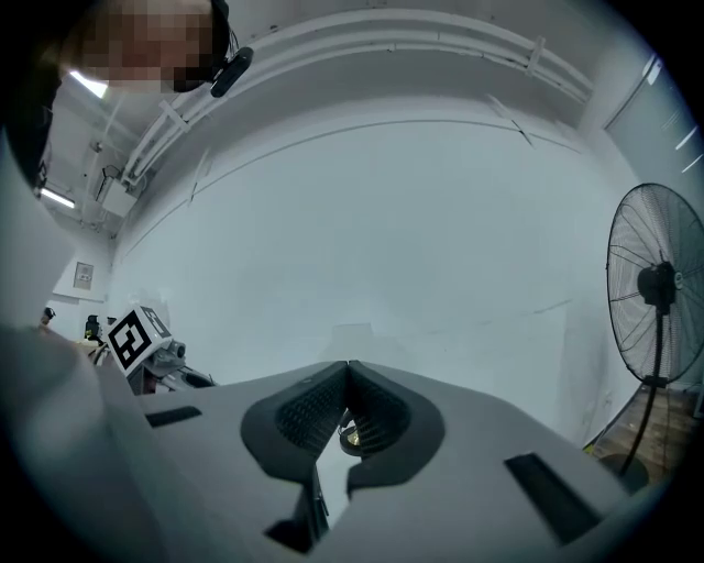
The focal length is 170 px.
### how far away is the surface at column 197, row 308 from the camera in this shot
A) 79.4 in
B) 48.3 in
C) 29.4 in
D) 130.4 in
C) 29.4 in

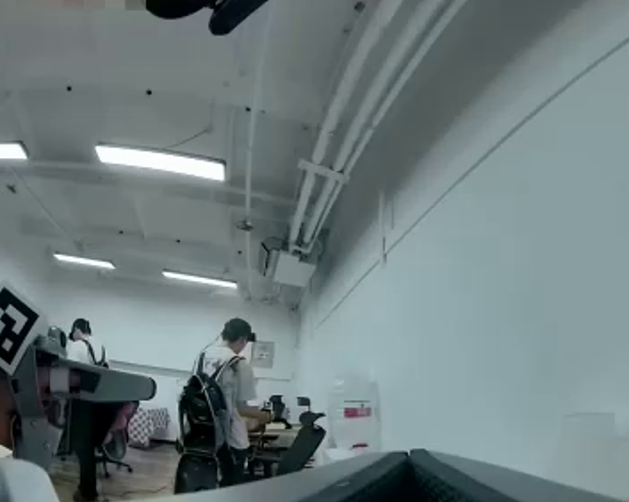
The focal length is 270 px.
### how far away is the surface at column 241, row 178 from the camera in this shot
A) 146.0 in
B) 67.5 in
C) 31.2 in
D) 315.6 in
A) 146.0 in

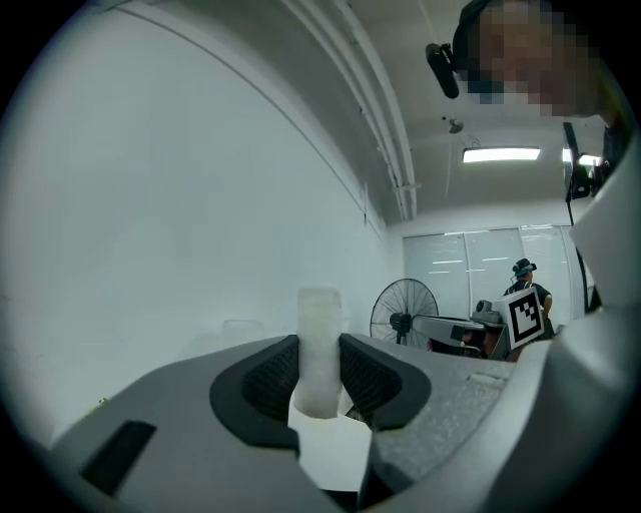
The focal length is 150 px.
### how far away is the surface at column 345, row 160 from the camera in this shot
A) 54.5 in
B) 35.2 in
A) 54.5 in

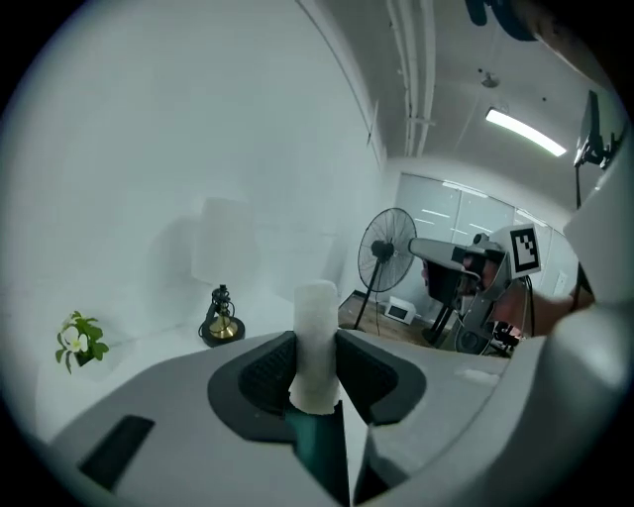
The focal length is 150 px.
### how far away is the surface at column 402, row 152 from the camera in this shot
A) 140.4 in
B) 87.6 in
B) 87.6 in

